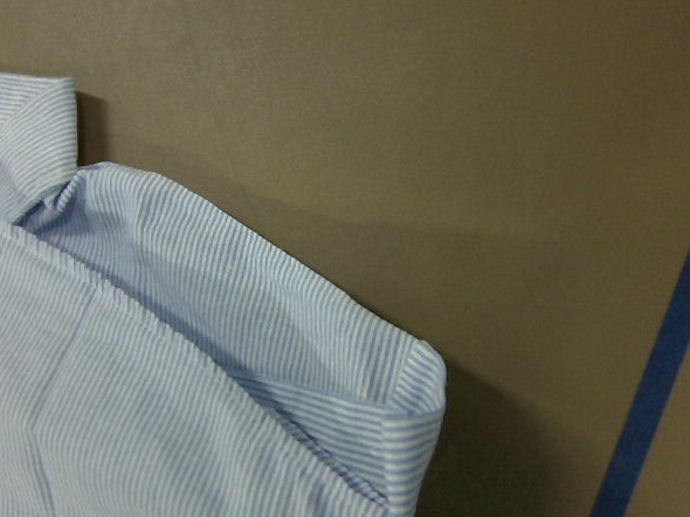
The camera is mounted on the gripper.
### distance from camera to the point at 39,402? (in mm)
214

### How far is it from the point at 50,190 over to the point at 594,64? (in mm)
220

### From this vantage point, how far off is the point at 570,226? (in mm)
192

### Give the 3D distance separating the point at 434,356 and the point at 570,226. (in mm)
68

